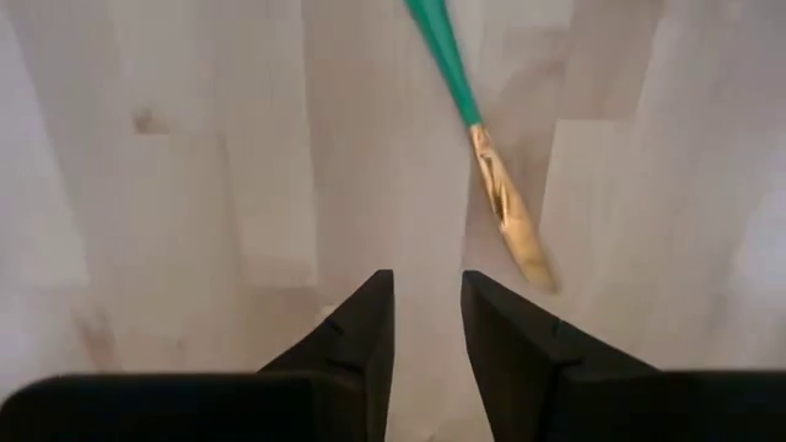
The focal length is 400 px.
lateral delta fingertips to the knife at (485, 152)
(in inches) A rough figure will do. From here, 2 inches to the right.
